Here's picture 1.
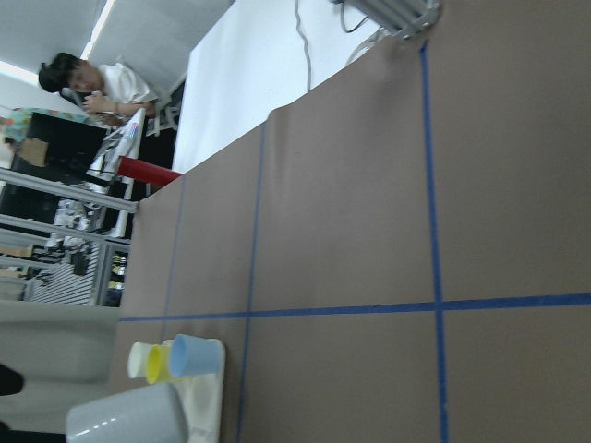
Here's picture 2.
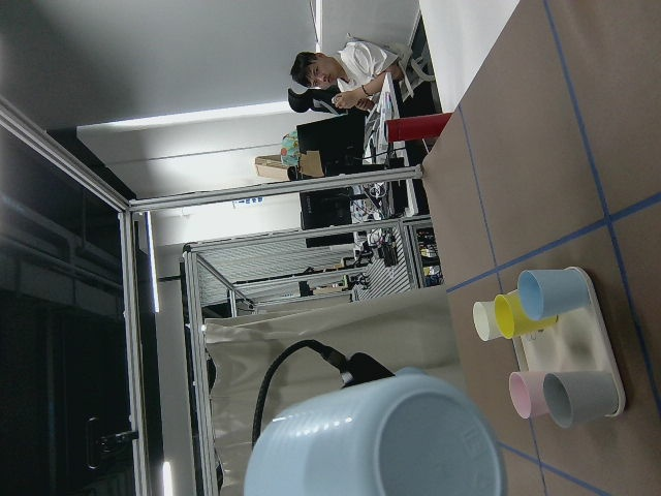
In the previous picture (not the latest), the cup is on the left.
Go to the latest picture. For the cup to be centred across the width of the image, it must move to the left.
